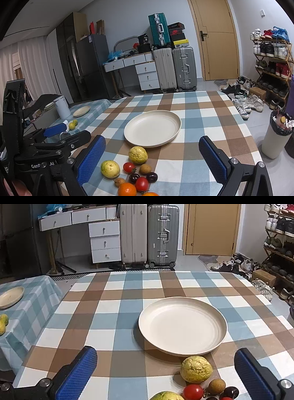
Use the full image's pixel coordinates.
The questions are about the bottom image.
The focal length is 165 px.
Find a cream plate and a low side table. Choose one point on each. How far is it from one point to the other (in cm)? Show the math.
Cream plate: pixel (183, 323), depth ≈ 38.7 cm
Low side table: pixel (33, 292), depth ≈ 64.8 cm
Difference across the image ≈ 72.7 cm
Depth difference = 64.8 - 38.7 = 26.1 cm
Straight-line distance = sqrt(difference across the image^2 + depth difference^2) = sqrt(72.7^2 + 26.1^2) = 77.2 cm
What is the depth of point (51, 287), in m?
0.828
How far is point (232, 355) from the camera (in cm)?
30.7
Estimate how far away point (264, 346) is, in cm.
32.5
